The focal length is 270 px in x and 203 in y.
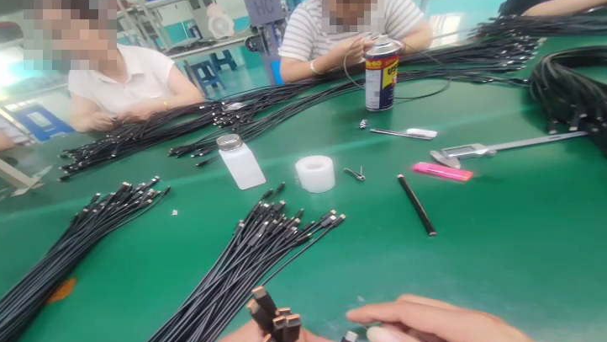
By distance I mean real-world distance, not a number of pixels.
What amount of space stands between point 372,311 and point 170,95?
1191 millimetres

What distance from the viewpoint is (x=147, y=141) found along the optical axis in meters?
0.784

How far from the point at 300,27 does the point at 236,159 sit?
0.867 meters

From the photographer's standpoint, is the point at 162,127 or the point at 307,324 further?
the point at 162,127

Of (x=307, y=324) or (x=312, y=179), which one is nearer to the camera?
(x=307, y=324)

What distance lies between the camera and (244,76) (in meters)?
5.435

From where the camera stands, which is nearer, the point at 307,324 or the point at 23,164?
the point at 307,324

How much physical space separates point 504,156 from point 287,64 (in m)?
0.829

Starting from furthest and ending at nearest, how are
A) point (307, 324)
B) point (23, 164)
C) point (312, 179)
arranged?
point (23, 164)
point (312, 179)
point (307, 324)

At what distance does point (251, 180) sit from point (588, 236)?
45.6cm

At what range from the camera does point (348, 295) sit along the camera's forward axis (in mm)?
286

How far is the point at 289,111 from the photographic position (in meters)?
0.800

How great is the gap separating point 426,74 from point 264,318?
3.144 ft

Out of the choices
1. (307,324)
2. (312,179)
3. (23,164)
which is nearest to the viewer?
(307,324)

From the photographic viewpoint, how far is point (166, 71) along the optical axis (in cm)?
104.9

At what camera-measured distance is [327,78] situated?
1.012 meters

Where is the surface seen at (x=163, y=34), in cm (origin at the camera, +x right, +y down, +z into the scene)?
(-157.6, -197.9, 313.1)

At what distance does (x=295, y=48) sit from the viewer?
1098 millimetres

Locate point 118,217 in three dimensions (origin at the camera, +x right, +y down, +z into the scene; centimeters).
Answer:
(-35.2, 11.6, 46.2)

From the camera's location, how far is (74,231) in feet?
1.389

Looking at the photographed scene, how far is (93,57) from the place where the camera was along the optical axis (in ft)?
2.784

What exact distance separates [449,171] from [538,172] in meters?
0.115

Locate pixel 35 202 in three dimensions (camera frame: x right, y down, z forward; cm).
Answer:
(-68.0, 10.3, 60.1)
